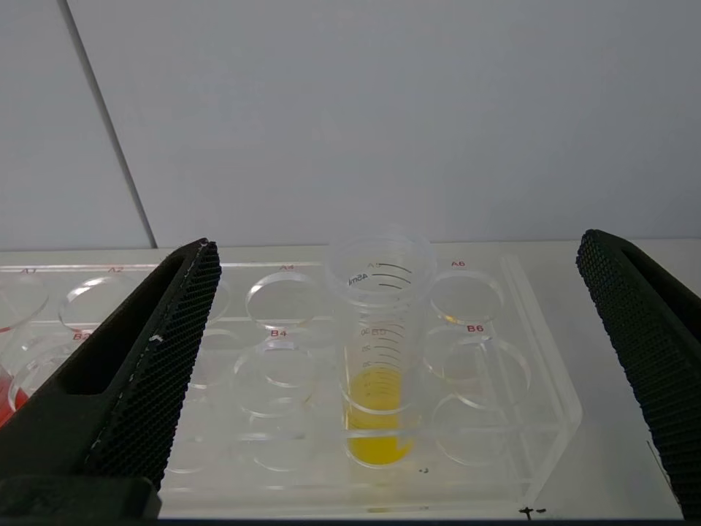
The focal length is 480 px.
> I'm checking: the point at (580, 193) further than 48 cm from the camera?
Nope.
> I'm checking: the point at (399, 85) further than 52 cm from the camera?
Nope.
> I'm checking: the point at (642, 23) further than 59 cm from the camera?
Nope.
